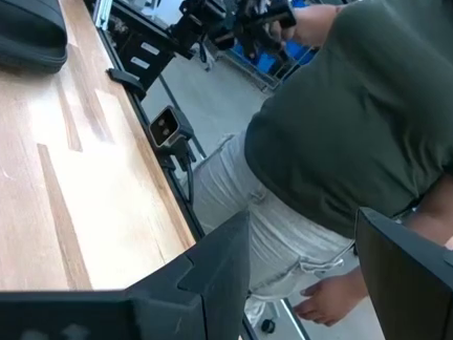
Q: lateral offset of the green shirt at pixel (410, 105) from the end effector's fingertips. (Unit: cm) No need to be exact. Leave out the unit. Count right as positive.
+19

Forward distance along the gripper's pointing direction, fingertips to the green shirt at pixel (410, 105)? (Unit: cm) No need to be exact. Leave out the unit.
39

